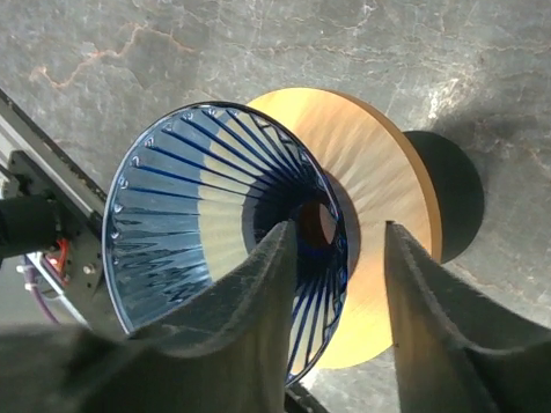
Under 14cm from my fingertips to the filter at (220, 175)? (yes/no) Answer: Yes
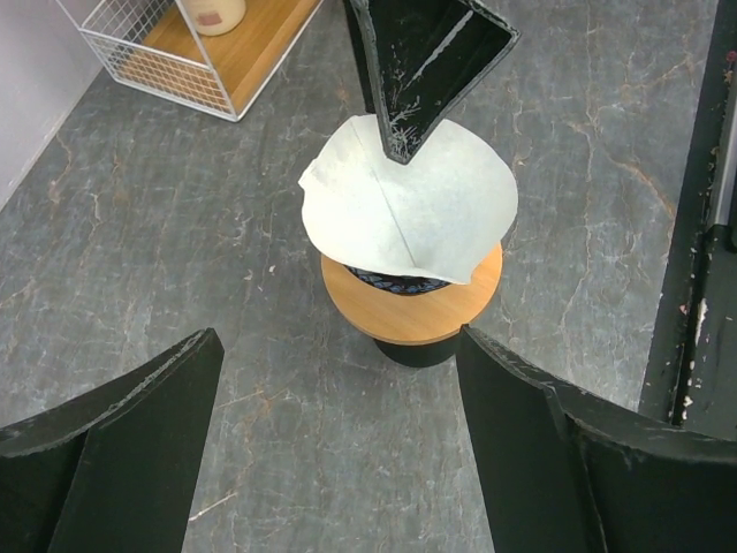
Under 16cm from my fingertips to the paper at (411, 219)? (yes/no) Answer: Yes
